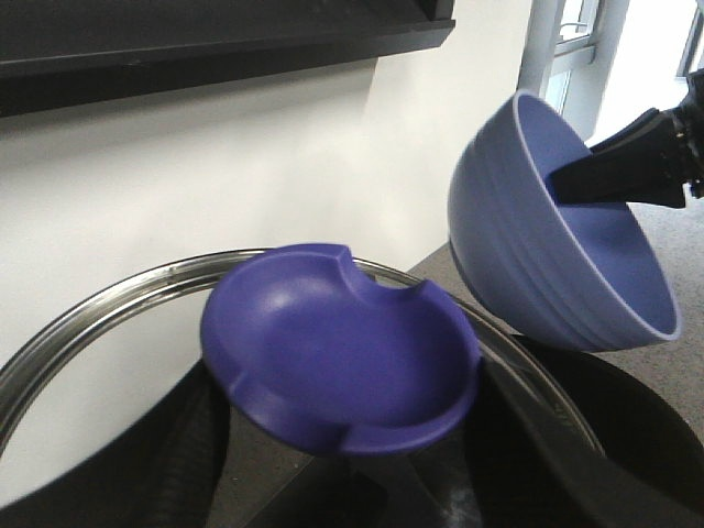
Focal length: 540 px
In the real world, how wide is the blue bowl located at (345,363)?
Approximately 5.9 centimetres.
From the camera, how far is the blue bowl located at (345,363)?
Approximately 12.3 centimetres.
